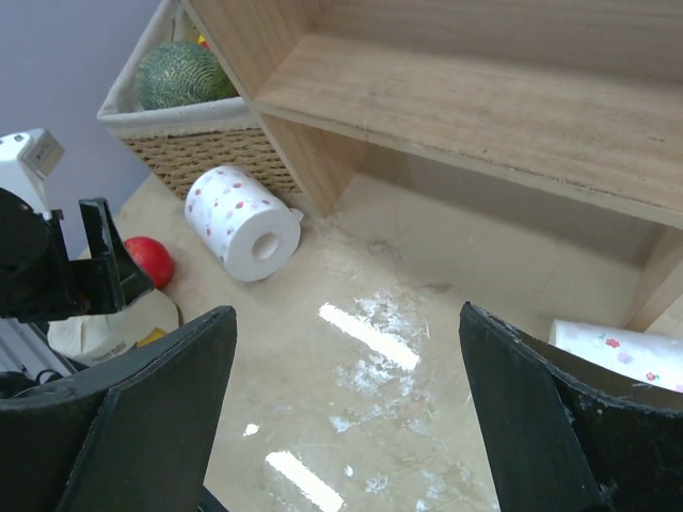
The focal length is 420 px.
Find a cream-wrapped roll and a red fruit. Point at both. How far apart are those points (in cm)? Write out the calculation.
Cream-wrapped roll: pixel (91, 340), depth ≈ 45.9 cm
Red fruit: pixel (151, 255), depth ≈ 57.5 cm
Offset across the image ≈ 9.7 cm
Depth offset = 57.5 - 45.9 = 11.6 cm
Distance = sqrt(offset across the image^2 + depth offset^2) = sqrt(9.7^2 + 11.6^2) = 15.1 cm
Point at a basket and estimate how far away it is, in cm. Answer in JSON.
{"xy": [181, 141], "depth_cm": 55.9}
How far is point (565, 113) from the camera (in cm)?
29.4
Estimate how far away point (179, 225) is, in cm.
66.8
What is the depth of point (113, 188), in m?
0.738
